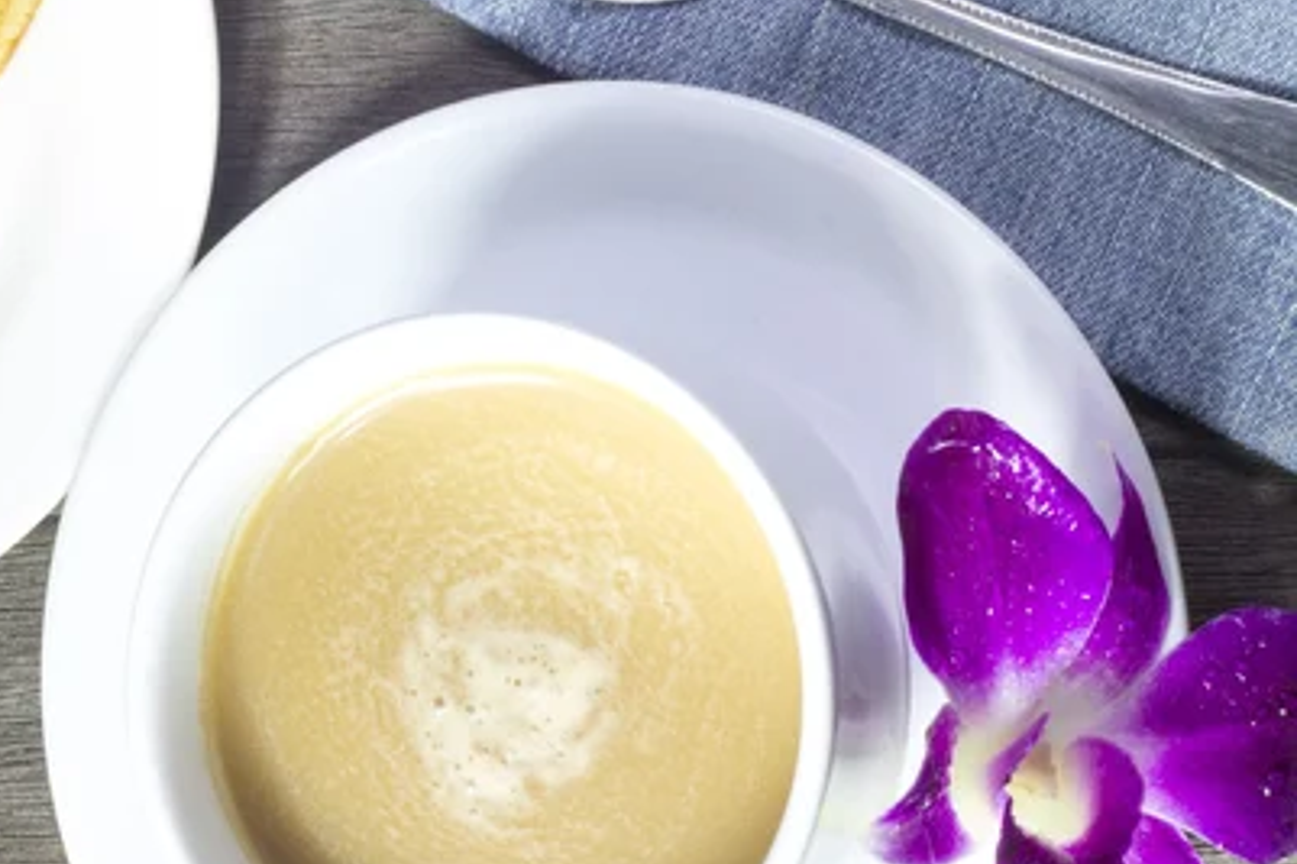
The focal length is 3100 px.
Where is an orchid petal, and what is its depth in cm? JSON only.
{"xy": [997, 561], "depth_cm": 36.2}
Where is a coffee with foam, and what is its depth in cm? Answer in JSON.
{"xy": [506, 687], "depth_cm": 37.5}
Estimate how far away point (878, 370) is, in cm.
37.6
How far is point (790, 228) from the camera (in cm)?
37.7
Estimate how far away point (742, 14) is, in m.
0.412
